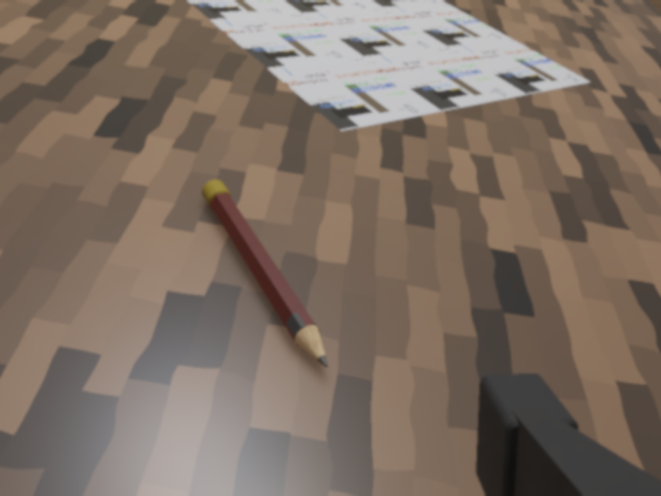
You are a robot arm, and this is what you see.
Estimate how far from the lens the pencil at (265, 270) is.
21.3 cm
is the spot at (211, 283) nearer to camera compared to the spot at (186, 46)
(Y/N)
Y
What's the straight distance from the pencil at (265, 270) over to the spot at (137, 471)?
7.7 cm
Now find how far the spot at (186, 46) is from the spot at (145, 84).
5.7 cm
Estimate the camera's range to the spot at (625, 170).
33.3 cm
